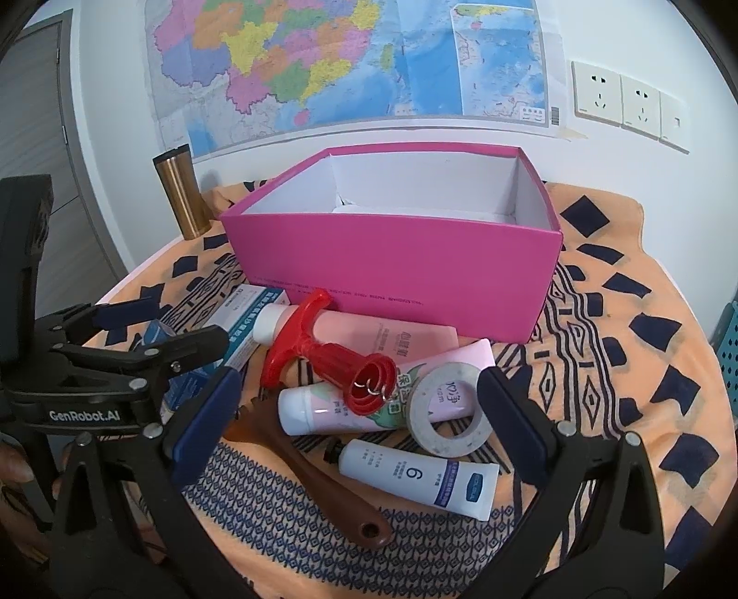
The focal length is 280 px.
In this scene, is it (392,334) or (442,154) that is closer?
(392,334)

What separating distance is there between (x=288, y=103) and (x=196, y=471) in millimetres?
539

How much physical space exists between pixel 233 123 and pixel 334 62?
0.264 metres

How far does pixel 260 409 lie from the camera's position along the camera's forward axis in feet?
0.582

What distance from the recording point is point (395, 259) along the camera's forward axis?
0.200 metres

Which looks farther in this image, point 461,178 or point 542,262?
point 461,178

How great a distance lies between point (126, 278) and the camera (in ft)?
1.415

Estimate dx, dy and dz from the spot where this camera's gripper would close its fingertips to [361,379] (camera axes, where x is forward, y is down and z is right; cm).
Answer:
(1.4, 1.1, 0.1)

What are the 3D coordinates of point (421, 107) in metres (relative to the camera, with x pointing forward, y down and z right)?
(0.355, -0.274, 0.096)

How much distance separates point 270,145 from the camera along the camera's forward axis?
1.614 feet

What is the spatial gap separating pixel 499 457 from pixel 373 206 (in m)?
0.394

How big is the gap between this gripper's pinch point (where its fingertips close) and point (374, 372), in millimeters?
20

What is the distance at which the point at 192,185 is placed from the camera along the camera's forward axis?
47.8 centimetres

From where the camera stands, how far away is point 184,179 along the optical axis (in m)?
0.456

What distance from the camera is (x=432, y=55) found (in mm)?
295

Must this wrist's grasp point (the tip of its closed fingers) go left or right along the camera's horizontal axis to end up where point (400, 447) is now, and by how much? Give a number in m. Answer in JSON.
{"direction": "right", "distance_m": 0.026}

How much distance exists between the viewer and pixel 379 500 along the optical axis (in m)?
0.131

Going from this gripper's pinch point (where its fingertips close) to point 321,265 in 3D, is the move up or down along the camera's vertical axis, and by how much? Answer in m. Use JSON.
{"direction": "up", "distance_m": 0.056}

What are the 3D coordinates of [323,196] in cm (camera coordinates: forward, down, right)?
(41.9, -14.3, -5.3)

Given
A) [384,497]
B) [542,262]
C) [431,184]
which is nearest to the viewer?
[384,497]

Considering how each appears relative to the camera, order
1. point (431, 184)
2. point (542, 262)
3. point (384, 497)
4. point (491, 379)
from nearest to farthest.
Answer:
point (491, 379) → point (384, 497) → point (542, 262) → point (431, 184)

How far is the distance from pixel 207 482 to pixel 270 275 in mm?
198

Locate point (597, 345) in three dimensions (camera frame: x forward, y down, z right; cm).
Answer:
(17.7, 4.9, 20.8)

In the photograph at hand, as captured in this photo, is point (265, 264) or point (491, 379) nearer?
point (491, 379)

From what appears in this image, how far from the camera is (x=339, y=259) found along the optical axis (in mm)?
222

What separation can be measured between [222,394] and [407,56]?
0.457 metres

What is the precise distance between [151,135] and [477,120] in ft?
2.834
